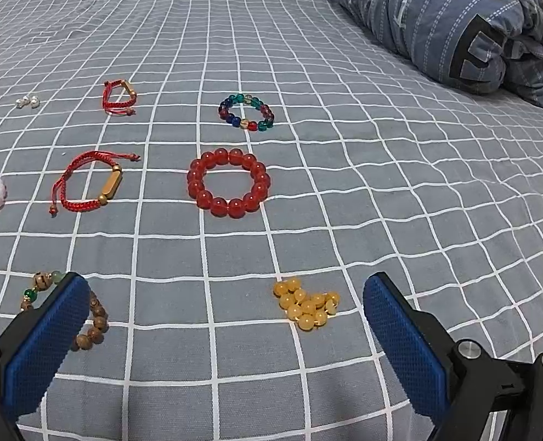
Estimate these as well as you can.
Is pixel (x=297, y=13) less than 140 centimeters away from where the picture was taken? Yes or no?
yes
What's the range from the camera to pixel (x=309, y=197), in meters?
Its depth is about 0.28 meters.
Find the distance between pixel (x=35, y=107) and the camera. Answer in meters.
Maybe 0.32 meters.
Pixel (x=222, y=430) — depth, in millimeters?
152 millimeters, roughly.
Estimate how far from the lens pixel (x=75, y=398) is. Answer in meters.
Its depth is about 0.14 meters.
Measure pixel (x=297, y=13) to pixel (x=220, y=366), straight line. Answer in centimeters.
approx 82 centimeters
